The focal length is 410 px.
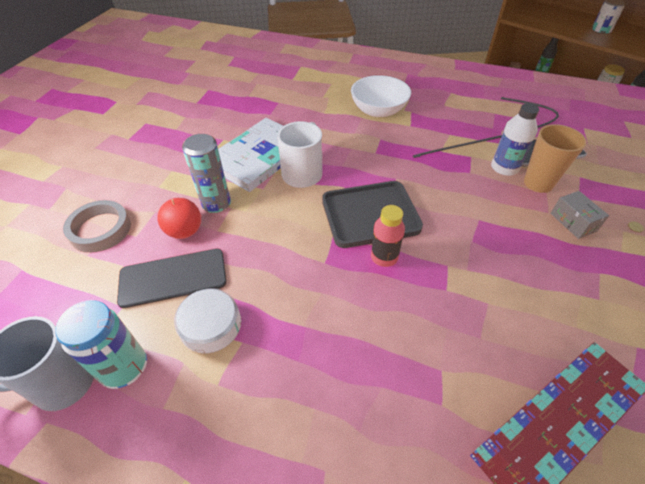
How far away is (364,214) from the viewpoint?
2.345 feet

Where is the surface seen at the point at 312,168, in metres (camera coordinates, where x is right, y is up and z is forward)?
(-0.018, 0.131, 0.738)

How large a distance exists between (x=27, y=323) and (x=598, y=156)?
98.7 cm

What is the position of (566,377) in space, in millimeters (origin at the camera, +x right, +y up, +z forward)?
(274, -152, 462)

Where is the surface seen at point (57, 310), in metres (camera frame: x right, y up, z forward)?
(-0.385, -0.100, 0.599)

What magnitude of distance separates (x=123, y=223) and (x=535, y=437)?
0.646 metres

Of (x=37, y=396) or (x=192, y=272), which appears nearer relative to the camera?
(x=37, y=396)

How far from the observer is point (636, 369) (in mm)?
536

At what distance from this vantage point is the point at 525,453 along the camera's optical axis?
0.413 metres

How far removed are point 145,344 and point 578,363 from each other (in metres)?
0.544

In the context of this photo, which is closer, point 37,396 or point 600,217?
point 37,396

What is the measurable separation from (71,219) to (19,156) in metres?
0.275

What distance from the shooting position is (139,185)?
0.771 m

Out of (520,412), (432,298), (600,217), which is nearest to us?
(520,412)

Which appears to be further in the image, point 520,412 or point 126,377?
point 126,377

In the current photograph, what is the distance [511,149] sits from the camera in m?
0.740

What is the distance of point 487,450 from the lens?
0.430 meters

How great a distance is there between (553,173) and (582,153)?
6.37 inches

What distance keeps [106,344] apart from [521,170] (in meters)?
0.747

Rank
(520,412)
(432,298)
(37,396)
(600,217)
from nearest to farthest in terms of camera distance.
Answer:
(520,412)
(37,396)
(432,298)
(600,217)

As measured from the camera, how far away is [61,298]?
612 mm

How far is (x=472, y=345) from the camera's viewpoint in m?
0.559

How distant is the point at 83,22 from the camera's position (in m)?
1.228
